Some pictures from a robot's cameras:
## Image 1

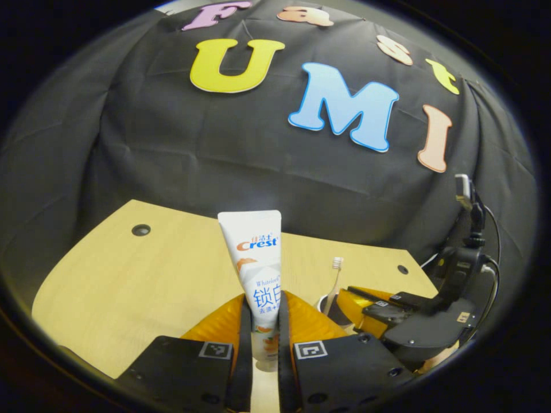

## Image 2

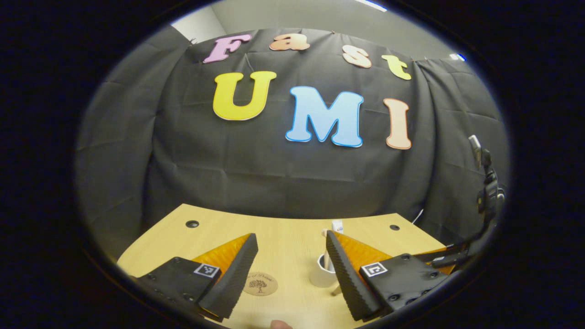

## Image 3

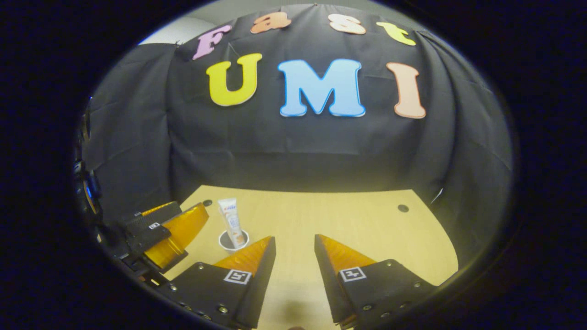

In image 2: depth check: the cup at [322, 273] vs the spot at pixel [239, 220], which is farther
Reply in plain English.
That's the spot at pixel [239, 220].

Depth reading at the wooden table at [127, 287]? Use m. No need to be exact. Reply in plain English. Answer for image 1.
Roughly 0.26 m from the viewpoint.

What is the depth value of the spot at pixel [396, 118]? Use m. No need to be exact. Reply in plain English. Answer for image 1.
Close to 0.57 m.

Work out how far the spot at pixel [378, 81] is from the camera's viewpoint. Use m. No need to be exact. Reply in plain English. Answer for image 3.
About 0.51 m from the camera.

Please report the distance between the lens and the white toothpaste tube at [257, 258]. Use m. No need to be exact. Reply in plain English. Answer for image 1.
The depth is 0.10 m.

